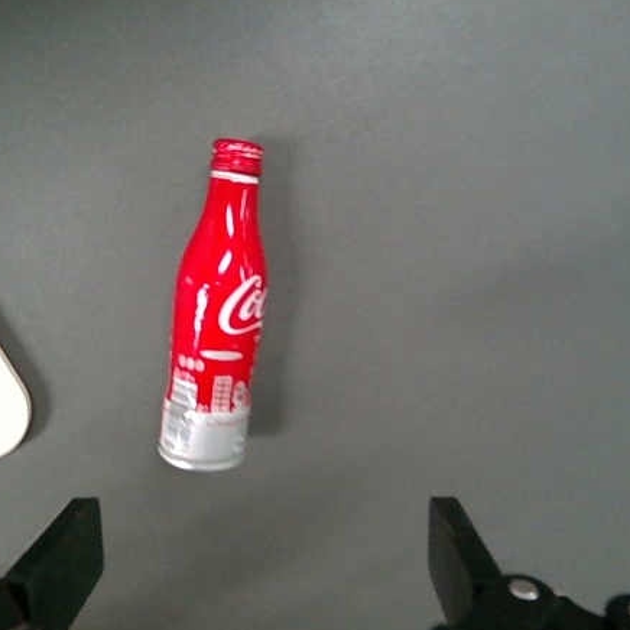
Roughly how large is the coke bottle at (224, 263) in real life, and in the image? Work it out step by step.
Real size ≈ 18.5 cm
Opposite edges: (201, 470), (238, 140)
Size in the image = √((238 − 201)² + (470 − 140)²) = 332 px
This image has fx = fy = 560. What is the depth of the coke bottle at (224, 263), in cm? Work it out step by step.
Distance = focal length × real size / size in the image = 560 × 18.5 / 332 = 31.2 cm
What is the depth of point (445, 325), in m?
0.354
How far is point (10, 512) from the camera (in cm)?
38.2
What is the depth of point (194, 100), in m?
0.326
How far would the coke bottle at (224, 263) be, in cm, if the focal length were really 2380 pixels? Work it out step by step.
Distance = focal length × real size / size in the image = 2380 × 18.5 / 332 = 132.6 cm
